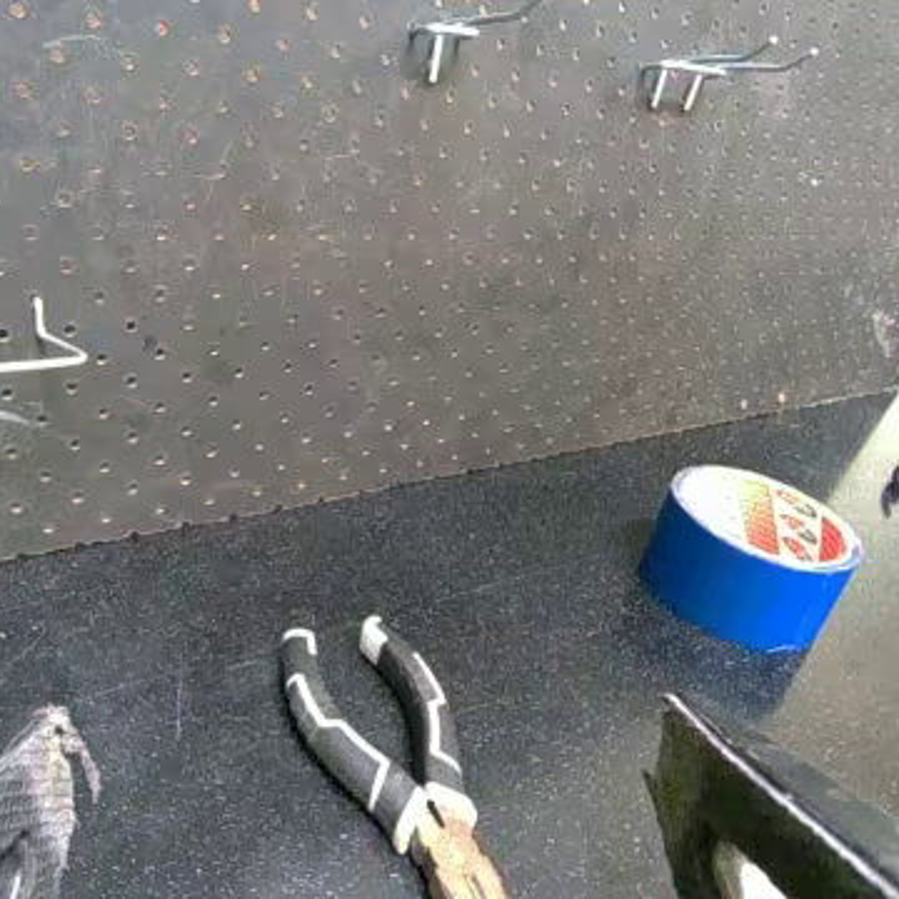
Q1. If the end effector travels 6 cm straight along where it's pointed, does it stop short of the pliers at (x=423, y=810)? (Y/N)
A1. Y

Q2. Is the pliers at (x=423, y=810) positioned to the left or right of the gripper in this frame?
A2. right

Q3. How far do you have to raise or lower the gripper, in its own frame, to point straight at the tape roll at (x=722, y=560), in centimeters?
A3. 10.4 cm down

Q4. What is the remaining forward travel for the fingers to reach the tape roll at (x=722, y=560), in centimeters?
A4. 20.1 cm

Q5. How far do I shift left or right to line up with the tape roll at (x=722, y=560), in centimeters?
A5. 13.6 cm to the right

